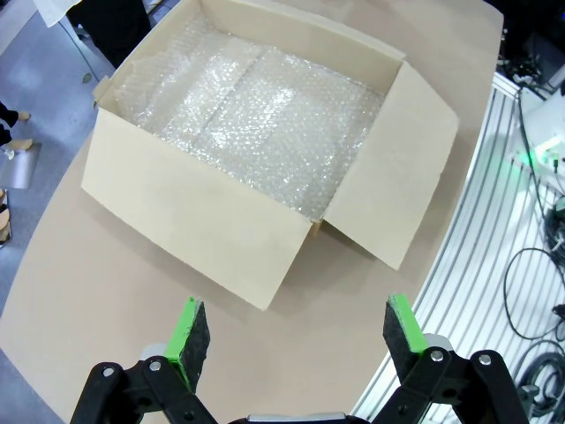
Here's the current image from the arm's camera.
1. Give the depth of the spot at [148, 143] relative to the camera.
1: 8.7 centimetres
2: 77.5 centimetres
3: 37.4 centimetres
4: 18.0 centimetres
3
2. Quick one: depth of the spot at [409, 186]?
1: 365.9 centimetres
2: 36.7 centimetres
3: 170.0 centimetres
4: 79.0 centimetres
2
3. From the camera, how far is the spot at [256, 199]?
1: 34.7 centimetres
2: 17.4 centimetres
1
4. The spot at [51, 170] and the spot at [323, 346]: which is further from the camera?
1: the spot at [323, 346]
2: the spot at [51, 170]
2
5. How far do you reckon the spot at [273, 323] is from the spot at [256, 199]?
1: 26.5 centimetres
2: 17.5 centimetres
2
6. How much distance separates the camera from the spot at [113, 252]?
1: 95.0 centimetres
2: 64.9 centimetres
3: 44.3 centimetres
3
